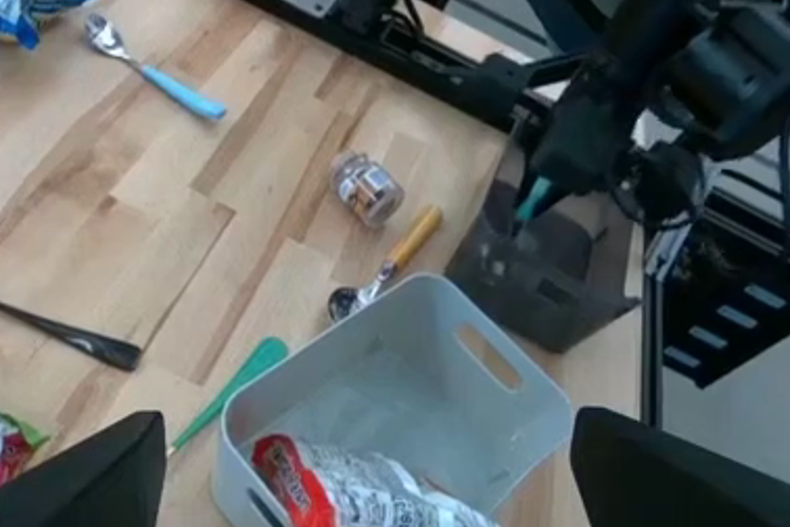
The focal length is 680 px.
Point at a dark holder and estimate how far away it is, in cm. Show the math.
Position in the image: (536, 277)
Edges: (475, 221), (634, 304)
Size in the image = sqrt((634 - 475)**2 + (304 - 221)**2) = 179 px
True size ~ 13.2 cm
Distance = focal length * true size / size in the image = 680 * 13.2 / 179 = 50.1 cm
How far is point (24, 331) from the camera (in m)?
0.42
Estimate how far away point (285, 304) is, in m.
0.49
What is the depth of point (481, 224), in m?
0.51
